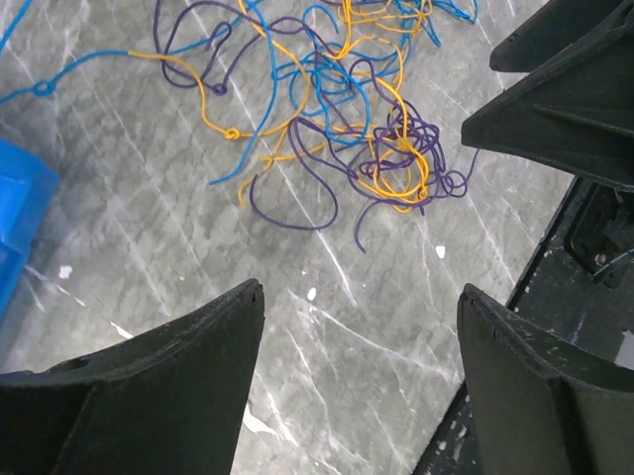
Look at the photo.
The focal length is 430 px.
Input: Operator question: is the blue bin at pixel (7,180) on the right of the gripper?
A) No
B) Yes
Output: A) No
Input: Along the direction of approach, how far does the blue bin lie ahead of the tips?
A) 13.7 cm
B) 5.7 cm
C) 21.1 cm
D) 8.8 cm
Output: B) 5.7 cm
